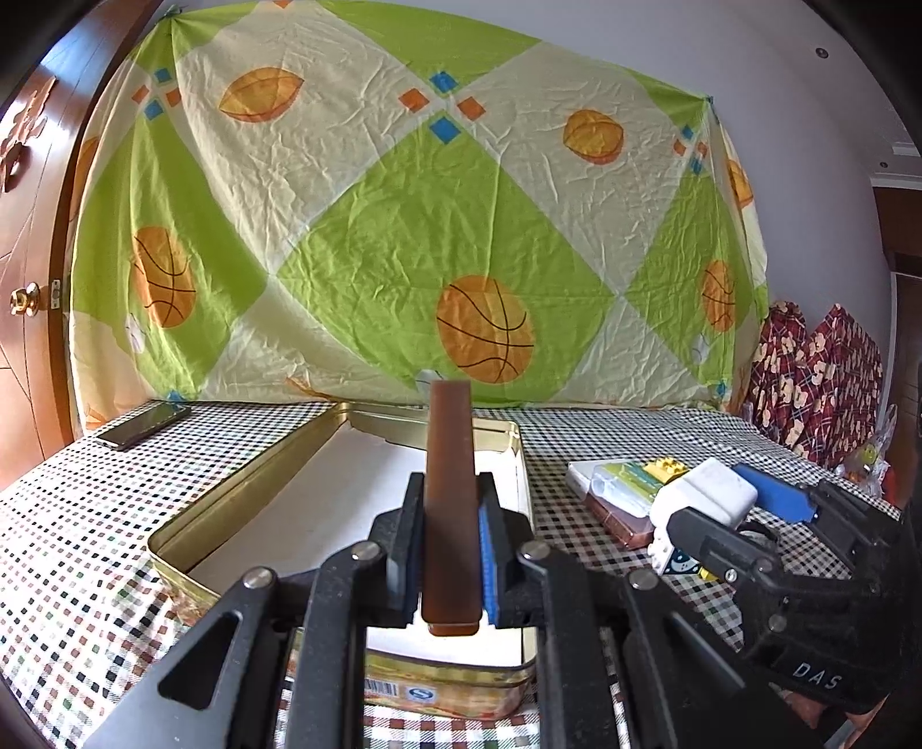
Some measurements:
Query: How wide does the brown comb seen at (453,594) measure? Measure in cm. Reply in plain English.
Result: A grasp on the brown comb seen at (453,594) requires a jaw opening of about 1.6 centimeters.
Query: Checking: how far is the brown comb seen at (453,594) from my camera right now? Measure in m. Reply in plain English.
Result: Relative to the camera, the brown comb seen at (453,594) sits at a depth of 0.083 meters.
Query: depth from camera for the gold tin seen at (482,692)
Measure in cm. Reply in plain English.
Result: From where the picture was taken, the gold tin seen at (482,692) is about 9.4 centimeters away.
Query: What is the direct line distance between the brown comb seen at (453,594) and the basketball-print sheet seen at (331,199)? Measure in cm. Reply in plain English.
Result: The segment joining the brown comb seen at (453,594) and the basketball-print sheet seen at (331,199) has a length of 48.6 centimeters.
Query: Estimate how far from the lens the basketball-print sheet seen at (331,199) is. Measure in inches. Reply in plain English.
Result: The estimated depth of the basketball-print sheet seen at (331,199) from the camera is 16.1 inches.
